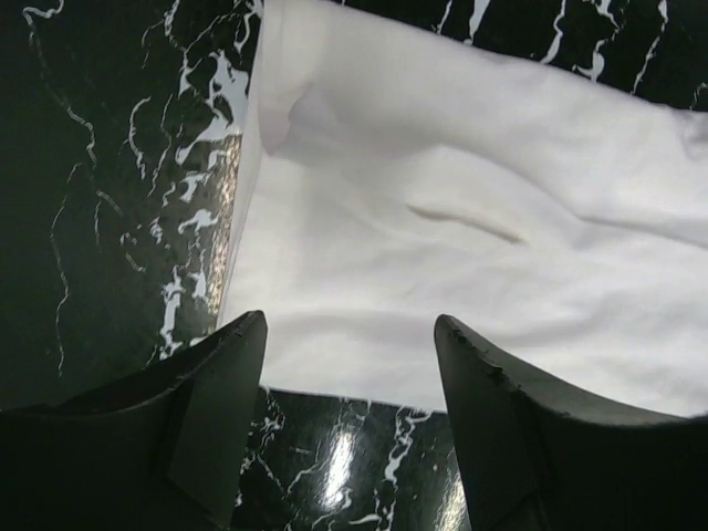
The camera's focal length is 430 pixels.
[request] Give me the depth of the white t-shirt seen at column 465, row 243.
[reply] around 23.2 centimeters
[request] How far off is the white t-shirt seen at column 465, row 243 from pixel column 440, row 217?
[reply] around 2.0 centimeters
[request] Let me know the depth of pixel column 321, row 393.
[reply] around 27.1 centimeters
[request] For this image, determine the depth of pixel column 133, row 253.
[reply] around 23.8 centimeters
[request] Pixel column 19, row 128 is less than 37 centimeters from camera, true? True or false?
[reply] true
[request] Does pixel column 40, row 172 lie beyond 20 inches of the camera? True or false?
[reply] false
